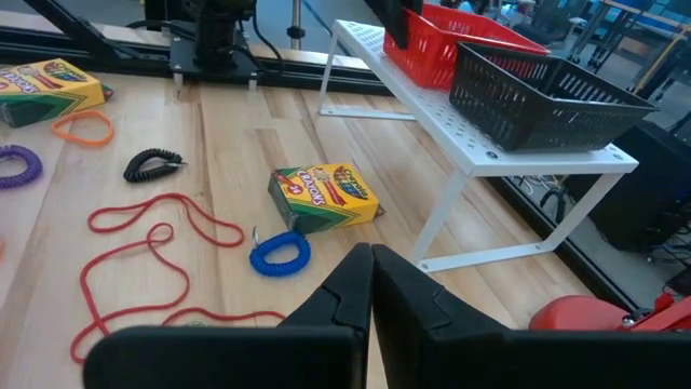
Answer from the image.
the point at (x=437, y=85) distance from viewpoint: 14 in
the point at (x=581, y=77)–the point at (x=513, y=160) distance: 6 in
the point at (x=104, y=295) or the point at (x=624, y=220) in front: The point at (x=104, y=295)
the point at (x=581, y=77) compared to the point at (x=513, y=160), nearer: The point at (x=513, y=160)
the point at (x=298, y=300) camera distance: 11 in
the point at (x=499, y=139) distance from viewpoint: 11 in
